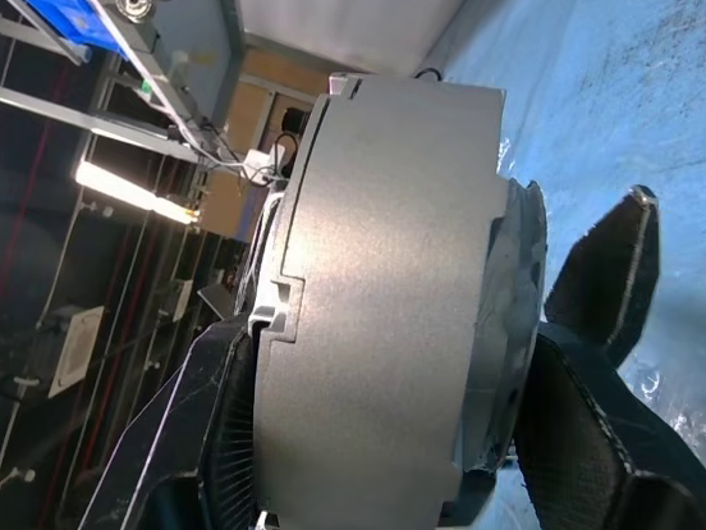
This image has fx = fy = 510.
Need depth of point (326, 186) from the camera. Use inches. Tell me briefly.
The picture puts point (326, 186) at a depth of 3.1 in.
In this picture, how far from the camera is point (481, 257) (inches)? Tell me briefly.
The scene depth at point (481, 257) is 2.8 in.
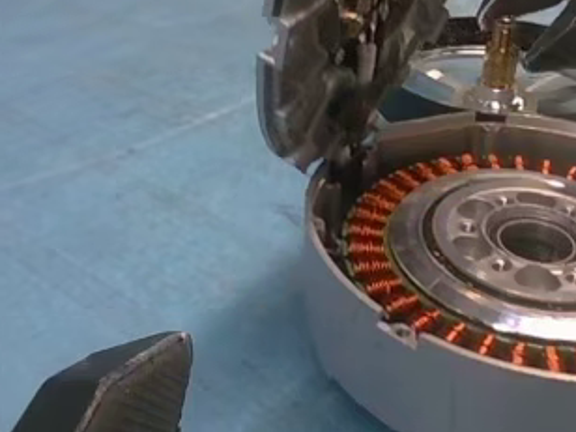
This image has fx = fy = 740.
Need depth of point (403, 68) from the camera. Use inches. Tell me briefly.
The picture puts point (403, 68) at a depth of 6.8 in.
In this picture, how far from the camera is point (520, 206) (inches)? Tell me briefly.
The scene depth at point (520, 206) is 6.1 in.
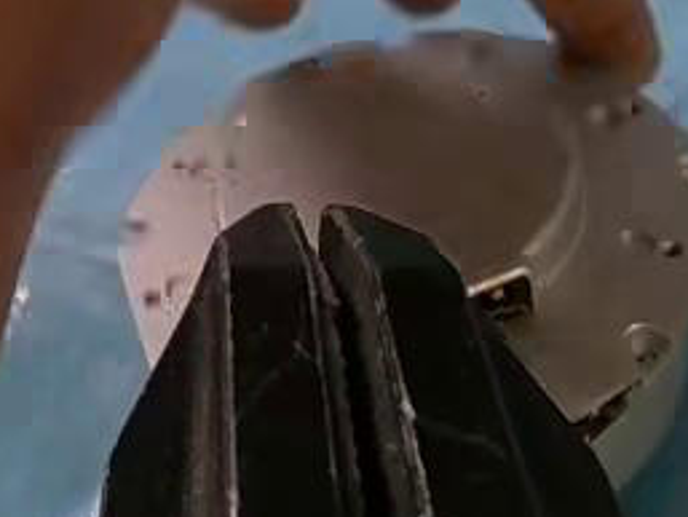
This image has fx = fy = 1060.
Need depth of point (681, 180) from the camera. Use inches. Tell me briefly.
The picture puts point (681, 180) at a depth of 5.9 in.
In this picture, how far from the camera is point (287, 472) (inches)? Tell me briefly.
The scene depth at point (287, 472) is 2.5 in.
